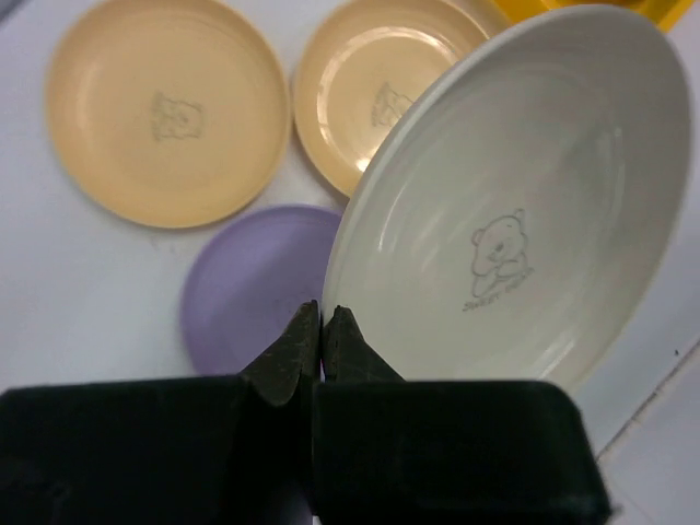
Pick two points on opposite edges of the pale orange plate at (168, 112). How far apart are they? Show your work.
True span ≈ 19.7 cm
Opposite edges: (47, 113), (290, 113)
Span in pixels = 290 - 47 = 243 px
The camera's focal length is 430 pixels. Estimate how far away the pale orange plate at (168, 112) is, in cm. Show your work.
Distance from the camera = focal length · true span / span in pixels = 430 · 19.7 / 243 = 34.9 cm
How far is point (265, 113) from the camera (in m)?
0.384
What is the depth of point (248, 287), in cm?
39.4
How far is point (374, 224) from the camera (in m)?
0.153
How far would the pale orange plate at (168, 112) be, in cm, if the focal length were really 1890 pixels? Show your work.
Distance from the camera = focal length · true span / span in pixels = 1890 · 19.7 / 243 = 153.2 cm
